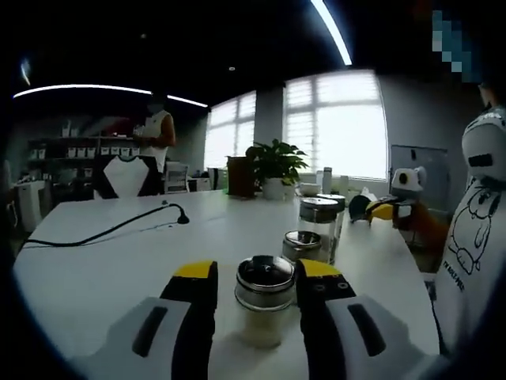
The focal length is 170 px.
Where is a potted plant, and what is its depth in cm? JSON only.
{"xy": [277, 162], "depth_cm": 99.2}
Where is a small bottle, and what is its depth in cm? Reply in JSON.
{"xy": [327, 170], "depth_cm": 113.5}
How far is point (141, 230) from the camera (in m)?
0.349
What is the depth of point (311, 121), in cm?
249.1
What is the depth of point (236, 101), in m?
3.529
